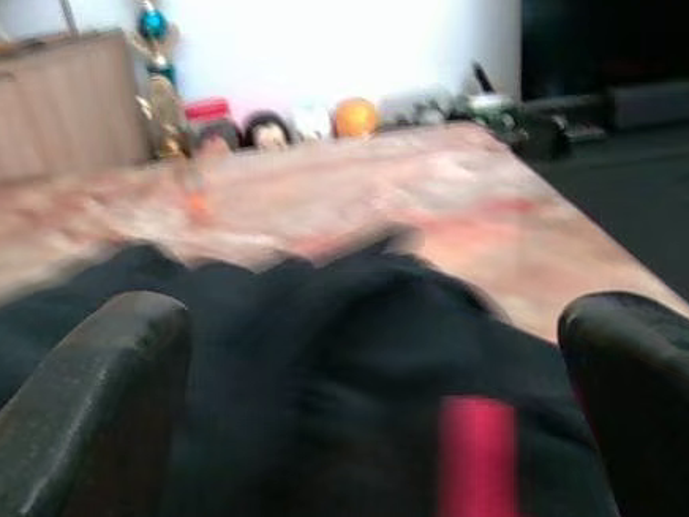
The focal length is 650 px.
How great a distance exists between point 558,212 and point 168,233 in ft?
1.149

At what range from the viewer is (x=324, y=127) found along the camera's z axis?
4.632 feet

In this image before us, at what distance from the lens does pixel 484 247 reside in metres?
0.477

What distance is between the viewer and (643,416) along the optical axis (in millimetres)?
79

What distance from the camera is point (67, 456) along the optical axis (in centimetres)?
6.0

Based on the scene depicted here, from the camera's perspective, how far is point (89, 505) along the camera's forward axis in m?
0.062

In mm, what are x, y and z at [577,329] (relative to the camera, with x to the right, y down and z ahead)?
(35, 11, 97)

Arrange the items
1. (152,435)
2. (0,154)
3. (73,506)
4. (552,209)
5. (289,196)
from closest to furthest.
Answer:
(73,506)
(152,435)
(552,209)
(289,196)
(0,154)

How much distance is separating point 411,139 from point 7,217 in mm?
493

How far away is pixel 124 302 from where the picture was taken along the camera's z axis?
95 mm

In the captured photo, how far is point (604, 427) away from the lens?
90 mm

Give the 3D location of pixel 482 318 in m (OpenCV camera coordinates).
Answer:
(0.050, 0.022, 0.234)

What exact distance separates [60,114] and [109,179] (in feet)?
0.835

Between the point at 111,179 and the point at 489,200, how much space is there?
510 millimetres

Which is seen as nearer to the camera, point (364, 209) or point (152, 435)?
point (152, 435)

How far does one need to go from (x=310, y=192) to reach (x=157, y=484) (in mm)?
596

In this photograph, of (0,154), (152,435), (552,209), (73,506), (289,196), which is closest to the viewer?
(73,506)

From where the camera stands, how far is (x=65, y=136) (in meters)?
1.016

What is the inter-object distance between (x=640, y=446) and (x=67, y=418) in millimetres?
68

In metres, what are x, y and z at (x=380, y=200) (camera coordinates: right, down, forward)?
(0.034, -0.055, 0.616)

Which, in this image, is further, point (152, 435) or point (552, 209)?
point (552, 209)

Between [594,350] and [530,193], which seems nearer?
[594,350]

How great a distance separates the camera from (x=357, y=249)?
27.3 cm
